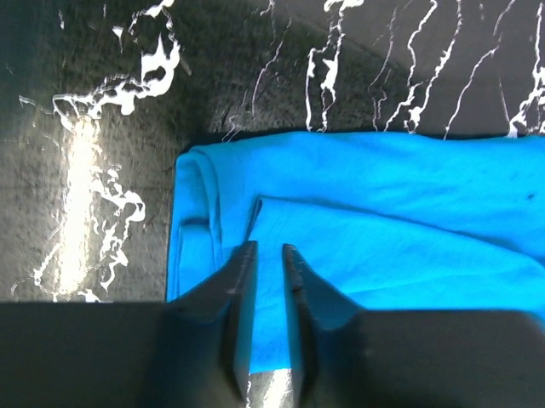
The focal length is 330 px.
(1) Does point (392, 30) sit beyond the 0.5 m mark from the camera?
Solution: nope
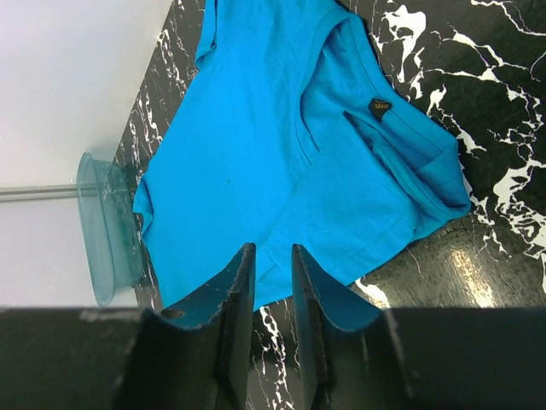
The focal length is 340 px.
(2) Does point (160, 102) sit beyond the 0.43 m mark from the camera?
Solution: yep
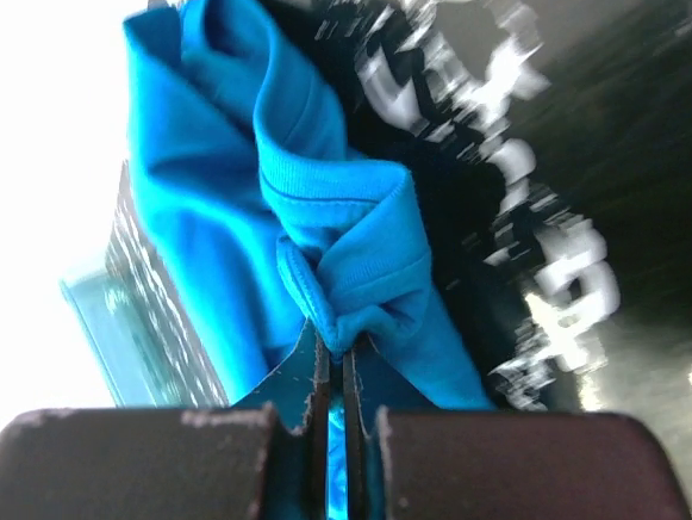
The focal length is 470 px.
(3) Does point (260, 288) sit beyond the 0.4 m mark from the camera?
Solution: nope
